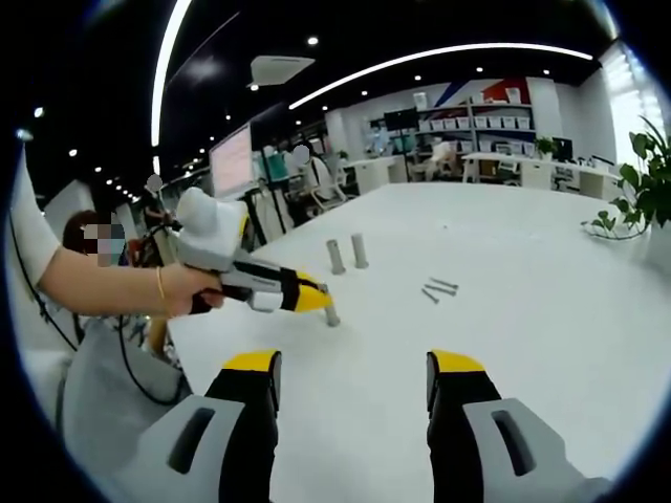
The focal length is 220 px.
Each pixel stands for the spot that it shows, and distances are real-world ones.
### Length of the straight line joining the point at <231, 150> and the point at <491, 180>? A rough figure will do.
Estimated: 4.70m.

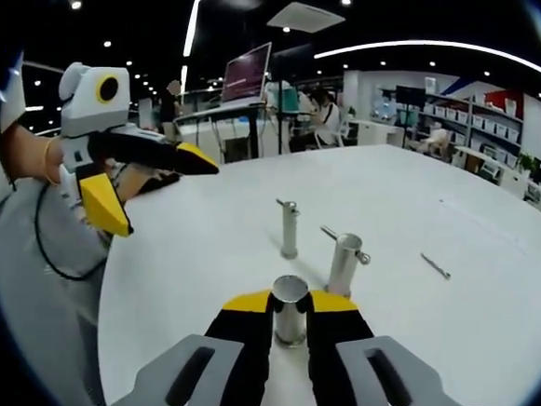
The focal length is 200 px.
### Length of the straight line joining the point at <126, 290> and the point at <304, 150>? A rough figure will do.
Estimated: 2.35m.

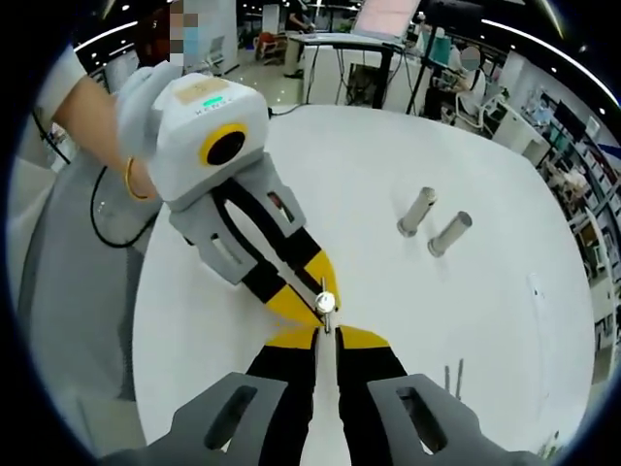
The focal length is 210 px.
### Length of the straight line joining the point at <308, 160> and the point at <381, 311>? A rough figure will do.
Estimated: 0.22m.

